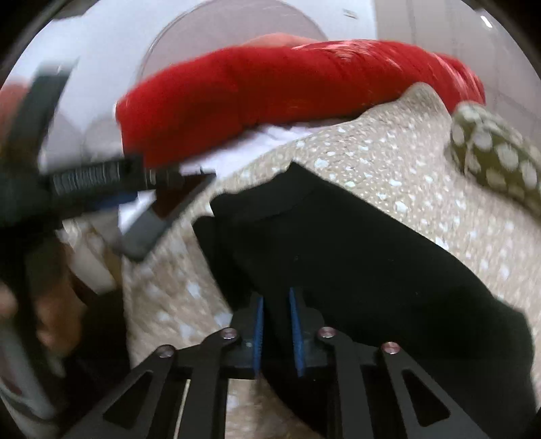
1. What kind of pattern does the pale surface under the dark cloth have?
It has a fine, speckled pattern.
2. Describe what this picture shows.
A piece of black clothing lies on a speckled beige surface with a bunched red fabric behind it, while dark gripper fingers reach in from the bottom and blurry equipment is held at the left.
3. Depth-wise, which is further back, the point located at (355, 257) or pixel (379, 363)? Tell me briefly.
Probably the point located at (355, 257).
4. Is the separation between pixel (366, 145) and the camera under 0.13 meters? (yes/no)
No.
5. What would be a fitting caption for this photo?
A gripper reaches toward a dark garment on a speckled cover.
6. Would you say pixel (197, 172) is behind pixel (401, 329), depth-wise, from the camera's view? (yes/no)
Yes.
